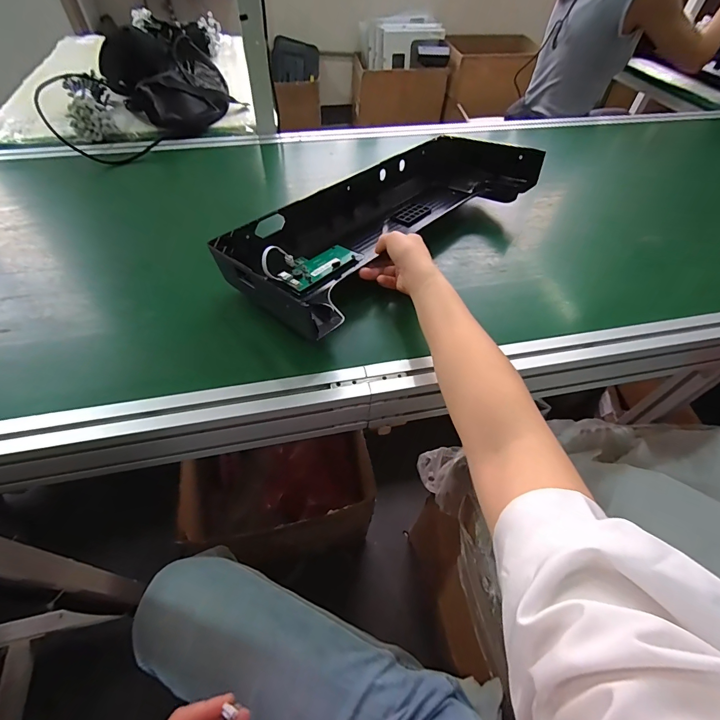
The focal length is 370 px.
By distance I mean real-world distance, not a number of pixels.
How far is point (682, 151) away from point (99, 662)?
2136 millimetres

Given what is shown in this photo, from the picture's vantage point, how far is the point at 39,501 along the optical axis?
991 mm

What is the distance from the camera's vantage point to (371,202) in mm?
617

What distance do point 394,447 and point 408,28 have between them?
7.601 ft

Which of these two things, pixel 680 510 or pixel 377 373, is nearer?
pixel 377 373

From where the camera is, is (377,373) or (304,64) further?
(304,64)

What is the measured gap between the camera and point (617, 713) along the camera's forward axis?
0.134 m

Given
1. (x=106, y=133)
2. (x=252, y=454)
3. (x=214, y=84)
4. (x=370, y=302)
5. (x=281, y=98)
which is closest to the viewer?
(x=370, y=302)

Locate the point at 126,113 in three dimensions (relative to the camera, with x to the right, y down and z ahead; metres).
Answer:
(-0.502, -0.531, 0.801)

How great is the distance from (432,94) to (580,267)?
147.8 centimetres

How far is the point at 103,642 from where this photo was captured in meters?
0.860

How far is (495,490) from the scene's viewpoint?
27.6cm

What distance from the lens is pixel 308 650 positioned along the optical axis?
42.3 centimetres

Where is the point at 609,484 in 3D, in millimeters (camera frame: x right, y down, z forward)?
(411, 205, 613)

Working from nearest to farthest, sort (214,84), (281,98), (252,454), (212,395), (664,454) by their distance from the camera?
1. (212,395)
2. (664,454)
3. (214,84)
4. (252,454)
5. (281,98)

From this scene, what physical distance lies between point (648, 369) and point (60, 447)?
0.711 m

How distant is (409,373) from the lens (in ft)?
1.442

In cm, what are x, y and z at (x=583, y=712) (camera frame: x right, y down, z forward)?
(8.8, 13.9, 14.6)

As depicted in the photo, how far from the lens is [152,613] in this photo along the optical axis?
1.485 ft

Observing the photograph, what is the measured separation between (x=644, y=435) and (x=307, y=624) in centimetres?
66.4

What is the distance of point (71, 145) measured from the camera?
71.1cm

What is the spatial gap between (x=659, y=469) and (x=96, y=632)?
47.65 inches

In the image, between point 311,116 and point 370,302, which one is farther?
point 311,116
